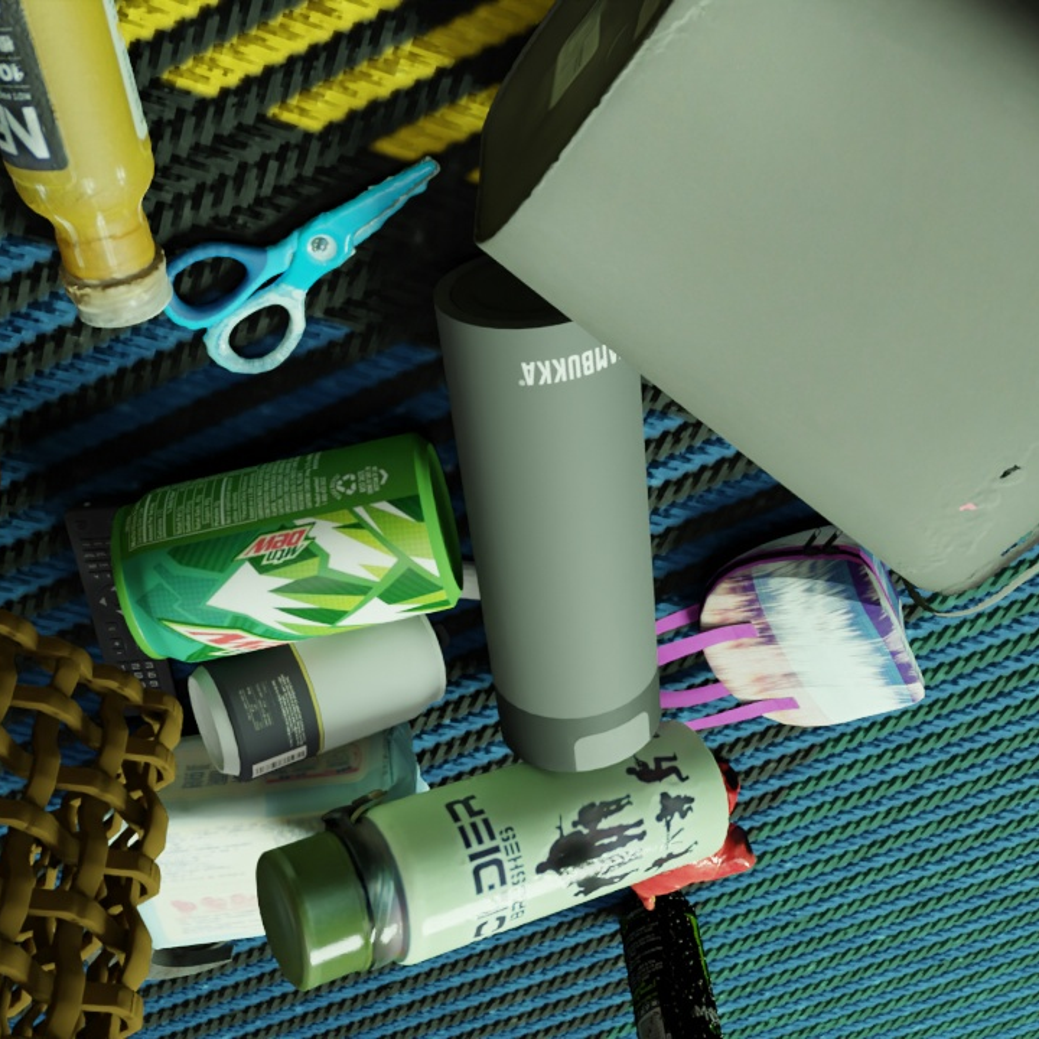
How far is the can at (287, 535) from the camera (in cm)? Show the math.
Edges: (115, 591), (456, 520)
Real size across the view ≈ 16.0 cm
Apparent size = sqrt((456 - 115)^2 + (591 - 520)^2) = 348 px
Focal length ≈ 1320 px
Depth = focal length * real size / apparent size = 1320 * 16.0 / 348 = 60.7 cm
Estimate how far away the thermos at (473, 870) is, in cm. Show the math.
Edges: (262, 923), (732, 793)
Real size across the view ≈ 24.0 cm
Apparent size = sqrt((732 - 262)^2 + (923 - 793)^2) = 488 px
Depth = focal length * real size / apparent size = 1320 * 24.0 / 488 = 64.9 cm
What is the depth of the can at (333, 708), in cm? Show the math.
Edges: (197, 726), (445, 664)
Real size across the view ≈ 12.7 cm
Apparent size = sqrt((445 - 197)^2 + (726 - 664)^2) = 256 px
Depth = focal length * real size / apparent size = 1320 * 12.7 / 256 = 65.5 cm
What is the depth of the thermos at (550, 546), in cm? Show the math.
Edges: (491, 259), (570, 771)
Real size across the view ≈ 23.6 cm
Apparent size = sqrt((570 - 491)^2 + (771 - 259)^2) = 518 px
Depth = focal length * real size / apparent size = 1320 * 23.6 / 518 = 60.1 cm
